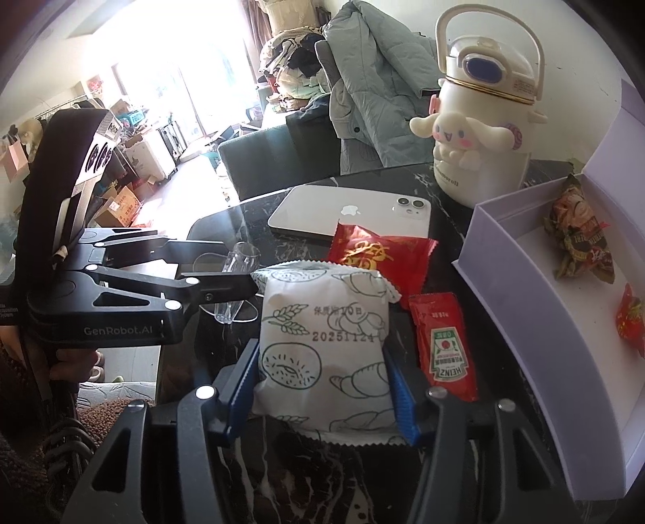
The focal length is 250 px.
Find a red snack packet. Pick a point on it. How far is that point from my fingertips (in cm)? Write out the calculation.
Where the fingertips would meet: at (322, 347), depth ≈ 12.9 cm
Red snack packet: at (379, 258), depth ≈ 15.5 cm
Forward = object depth − fingertip depth = 15.5 − 12.9 = 2.6 cm
Right of the fingertips ≈ 3.6 cm
Down from the fingertips ≈ -5.0 cm
Straight-line distance = √(forward² + right² + down²) = √(2.6² + 3.6² + (-5.0)²) = 6.7 cm
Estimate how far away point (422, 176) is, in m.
0.250
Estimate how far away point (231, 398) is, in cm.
7.5
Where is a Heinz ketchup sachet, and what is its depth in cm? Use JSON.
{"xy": [445, 346], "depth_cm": 13.2}
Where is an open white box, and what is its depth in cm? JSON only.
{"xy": [520, 290], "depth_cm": 10.8}
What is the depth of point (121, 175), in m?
2.057
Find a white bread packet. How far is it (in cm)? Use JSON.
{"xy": [324, 343], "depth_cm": 9.8}
